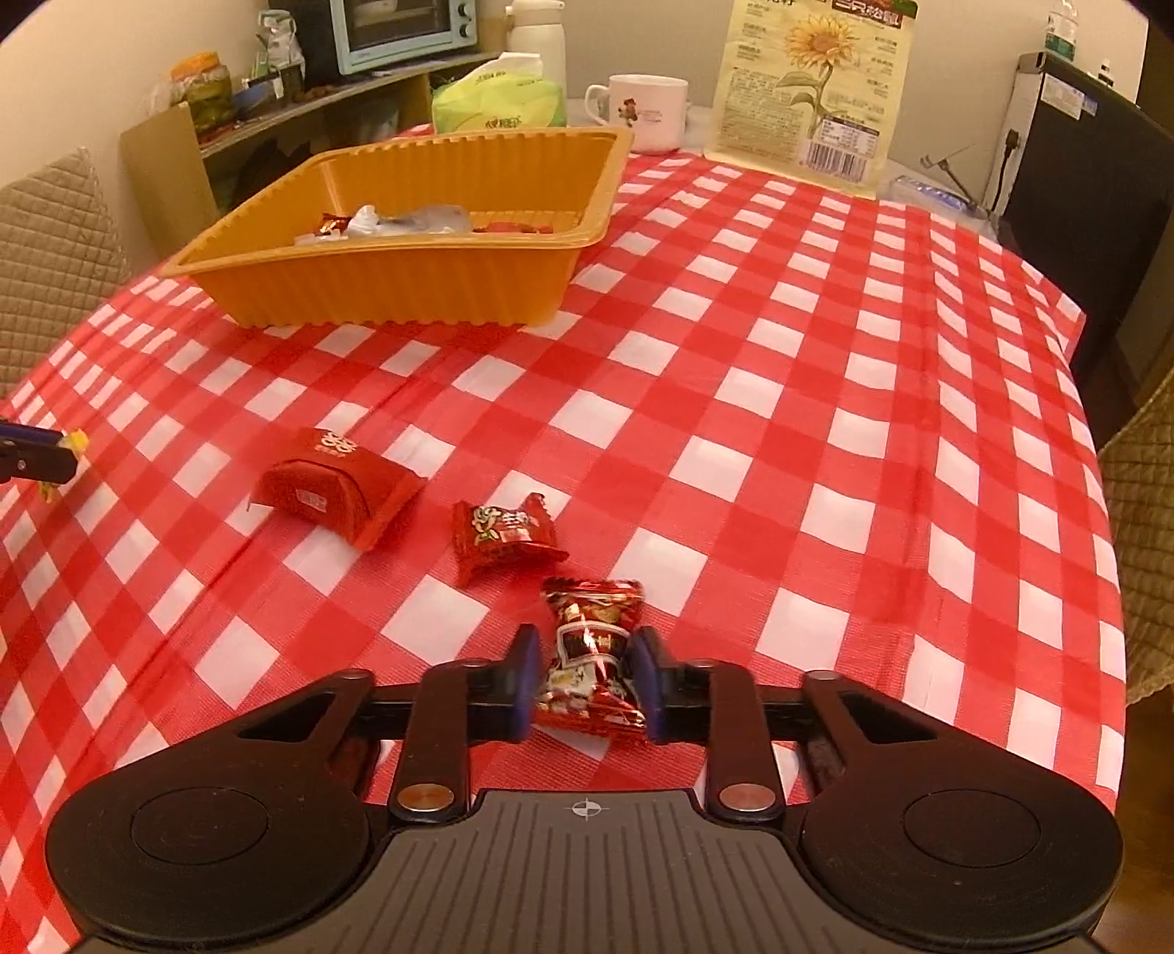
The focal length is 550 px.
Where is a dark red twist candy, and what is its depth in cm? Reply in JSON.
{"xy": [591, 646], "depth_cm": 13.5}
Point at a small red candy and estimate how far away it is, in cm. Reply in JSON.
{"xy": [507, 539], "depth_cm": 17.9}
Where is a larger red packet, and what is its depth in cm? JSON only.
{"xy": [334, 487], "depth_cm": 18.5}
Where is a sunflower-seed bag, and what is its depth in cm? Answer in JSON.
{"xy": [815, 96], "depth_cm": 40.7}
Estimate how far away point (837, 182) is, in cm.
45.0
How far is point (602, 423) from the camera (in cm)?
23.6
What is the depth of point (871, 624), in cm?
17.4
